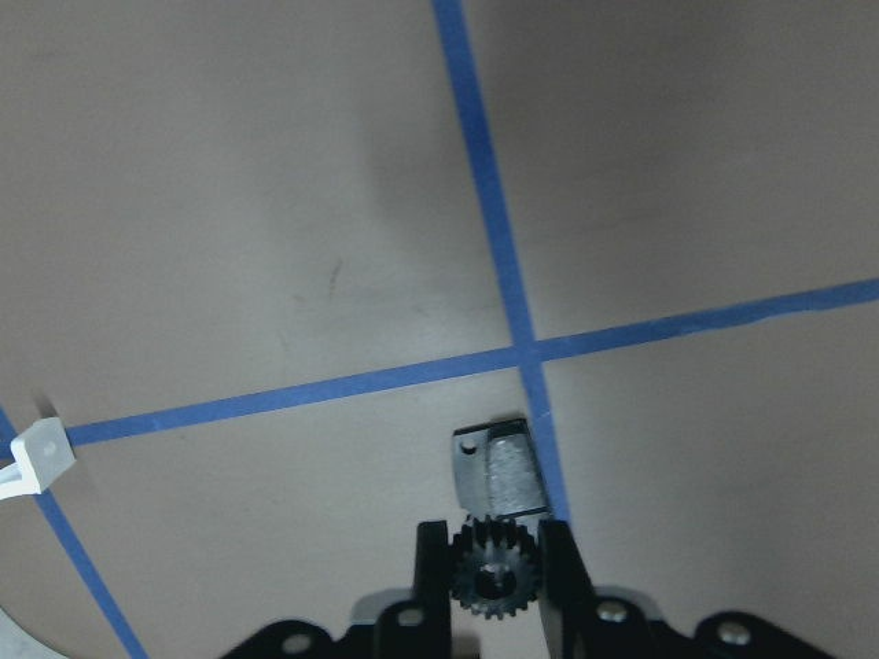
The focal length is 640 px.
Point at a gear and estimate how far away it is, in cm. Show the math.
Position in the image: (496, 580)
Edges: (455, 569), (537, 569)
Apparent size = 537 − 455 = 82 px
Real size ≈ 1.8 cm
Depth = focal length × real size ÷ apparent size = 640 × 1.8 ÷ 82 = 14.0 cm
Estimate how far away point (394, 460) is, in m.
0.286
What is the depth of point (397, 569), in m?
0.312
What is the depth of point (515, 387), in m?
0.272
